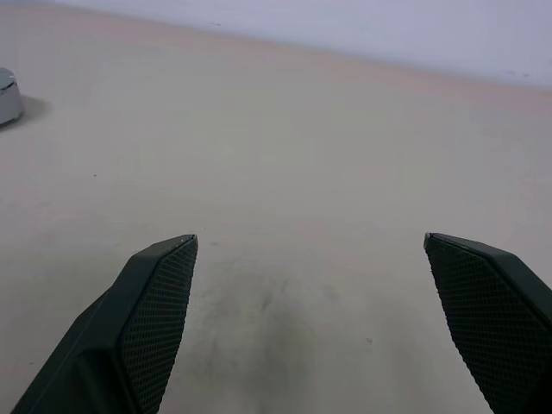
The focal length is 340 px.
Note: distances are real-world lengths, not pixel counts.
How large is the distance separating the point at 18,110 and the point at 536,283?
0.342 meters

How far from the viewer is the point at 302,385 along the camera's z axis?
14.0 cm

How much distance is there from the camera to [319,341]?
15.7 centimetres

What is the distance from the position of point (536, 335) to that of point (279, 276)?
5.17 inches

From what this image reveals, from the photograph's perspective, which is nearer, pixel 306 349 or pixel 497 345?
pixel 497 345

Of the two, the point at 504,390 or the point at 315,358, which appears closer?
the point at 504,390

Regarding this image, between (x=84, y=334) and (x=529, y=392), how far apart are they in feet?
0.265

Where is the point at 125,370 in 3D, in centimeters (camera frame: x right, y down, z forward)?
(-2.6, 2.8, 5.9)

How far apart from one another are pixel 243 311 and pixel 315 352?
0.128 feet

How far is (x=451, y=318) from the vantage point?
0.292 feet

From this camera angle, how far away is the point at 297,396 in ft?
0.448

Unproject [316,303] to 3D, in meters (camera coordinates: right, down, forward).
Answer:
(0.023, 0.049, 0.174)

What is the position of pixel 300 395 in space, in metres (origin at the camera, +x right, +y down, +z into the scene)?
(0.012, 0.076, 0.137)

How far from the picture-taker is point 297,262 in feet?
0.629

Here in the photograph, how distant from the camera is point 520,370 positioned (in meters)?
0.064

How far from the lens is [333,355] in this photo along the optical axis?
15.1 cm

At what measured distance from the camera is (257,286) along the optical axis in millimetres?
179

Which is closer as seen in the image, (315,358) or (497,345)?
(497,345)

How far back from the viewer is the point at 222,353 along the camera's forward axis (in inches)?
5.87

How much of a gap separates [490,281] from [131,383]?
2.96 inches

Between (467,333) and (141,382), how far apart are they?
0.074 m
